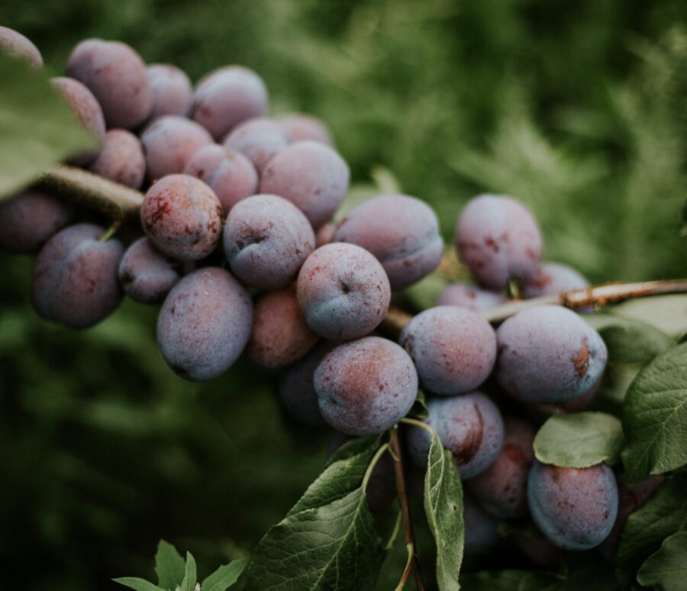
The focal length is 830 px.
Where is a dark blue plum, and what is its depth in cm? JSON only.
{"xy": [204, 324], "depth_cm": 29.4}
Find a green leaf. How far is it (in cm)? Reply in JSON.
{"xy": [579, 440], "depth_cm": 30.7}
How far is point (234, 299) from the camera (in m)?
0.303
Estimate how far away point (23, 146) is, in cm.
22.2
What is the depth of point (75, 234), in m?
0.317
